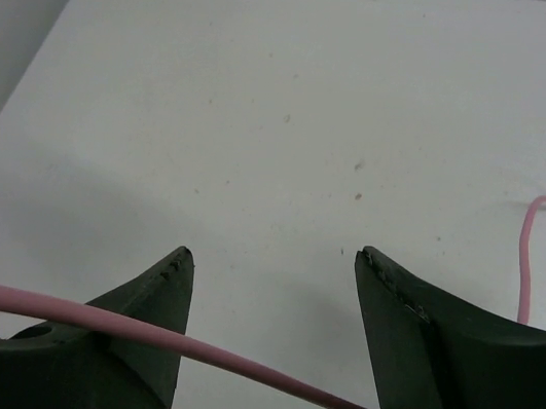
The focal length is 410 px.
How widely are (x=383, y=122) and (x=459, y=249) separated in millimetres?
121

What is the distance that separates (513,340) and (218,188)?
13.38 inches

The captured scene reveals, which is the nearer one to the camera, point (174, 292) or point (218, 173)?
point (174, 292)

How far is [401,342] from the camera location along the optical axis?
97mm

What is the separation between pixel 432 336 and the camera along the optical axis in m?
0.08

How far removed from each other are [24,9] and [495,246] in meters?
0.76

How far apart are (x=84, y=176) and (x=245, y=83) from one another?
22.1cm

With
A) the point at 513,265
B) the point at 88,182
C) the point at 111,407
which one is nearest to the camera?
the point at 111,407

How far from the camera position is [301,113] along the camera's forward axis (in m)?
0.37

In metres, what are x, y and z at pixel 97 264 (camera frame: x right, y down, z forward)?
(-0.183, 0.062, 0.424)

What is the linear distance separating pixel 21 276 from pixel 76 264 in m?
0.09

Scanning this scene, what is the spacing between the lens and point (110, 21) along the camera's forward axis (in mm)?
554

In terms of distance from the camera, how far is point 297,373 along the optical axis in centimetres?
30.5

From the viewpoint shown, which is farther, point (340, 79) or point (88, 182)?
point (88, 182)

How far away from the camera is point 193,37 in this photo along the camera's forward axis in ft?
1.55

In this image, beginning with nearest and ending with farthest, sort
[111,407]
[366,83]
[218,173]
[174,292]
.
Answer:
[111,407]
[174,292]
[366,83]
[218,173]

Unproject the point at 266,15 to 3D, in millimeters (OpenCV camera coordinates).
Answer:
(-7, -205, 433)

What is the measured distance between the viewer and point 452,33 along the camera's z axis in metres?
0.34

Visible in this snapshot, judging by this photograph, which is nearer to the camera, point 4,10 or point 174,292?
point 174,292

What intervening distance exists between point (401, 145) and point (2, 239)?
19.02 inches

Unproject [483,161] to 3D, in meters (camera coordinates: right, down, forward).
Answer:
(0.156, -0.032, 0.294)

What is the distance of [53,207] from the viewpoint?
0.48 m

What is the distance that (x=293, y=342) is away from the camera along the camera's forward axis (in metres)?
0.31
